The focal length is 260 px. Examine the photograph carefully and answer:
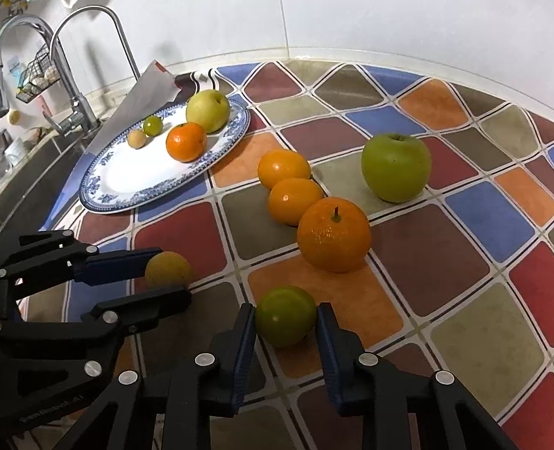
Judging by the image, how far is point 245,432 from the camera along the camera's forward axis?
3.73 inches

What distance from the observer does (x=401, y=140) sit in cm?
15.4

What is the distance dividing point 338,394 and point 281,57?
392mm

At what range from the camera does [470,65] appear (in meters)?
0.210

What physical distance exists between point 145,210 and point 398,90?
12.04 inches

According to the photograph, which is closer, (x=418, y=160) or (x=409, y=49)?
(x=418, y=160)

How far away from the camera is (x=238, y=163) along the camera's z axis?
229 mm

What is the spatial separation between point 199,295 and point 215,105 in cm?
19.7

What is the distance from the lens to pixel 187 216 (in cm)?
19.4

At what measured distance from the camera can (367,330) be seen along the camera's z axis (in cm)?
12.0

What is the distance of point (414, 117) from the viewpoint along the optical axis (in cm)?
25.2

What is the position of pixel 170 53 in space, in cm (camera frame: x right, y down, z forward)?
(-19.8, -31.9, 37.6)

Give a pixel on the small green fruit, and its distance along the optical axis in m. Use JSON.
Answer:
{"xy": [286, 315], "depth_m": 0.107}

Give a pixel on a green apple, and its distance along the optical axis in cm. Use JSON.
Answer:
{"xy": [395, 167], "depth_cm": 14.7}

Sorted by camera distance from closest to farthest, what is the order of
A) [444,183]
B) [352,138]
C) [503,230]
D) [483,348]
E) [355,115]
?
[483,348]
[503,230]
[444,183]
[352,138]
[355,115]

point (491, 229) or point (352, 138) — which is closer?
point (491, 229)

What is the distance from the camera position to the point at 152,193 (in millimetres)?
204

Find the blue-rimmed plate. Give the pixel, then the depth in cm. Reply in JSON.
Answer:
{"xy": [112, 199], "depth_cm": 21.7}

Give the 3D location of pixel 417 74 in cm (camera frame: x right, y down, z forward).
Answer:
(16.5, -18.3, 24.1)

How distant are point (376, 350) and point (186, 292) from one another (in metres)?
0.103
